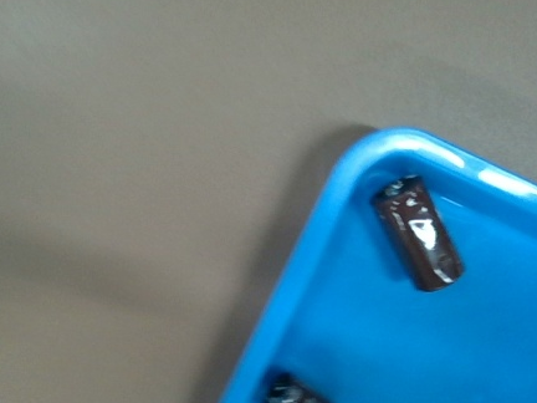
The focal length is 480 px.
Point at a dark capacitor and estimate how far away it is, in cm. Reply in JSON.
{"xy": [410, 218], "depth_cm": 25.3}
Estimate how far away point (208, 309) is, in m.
0.296
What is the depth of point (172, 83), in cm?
25.8
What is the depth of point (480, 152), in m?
0.273
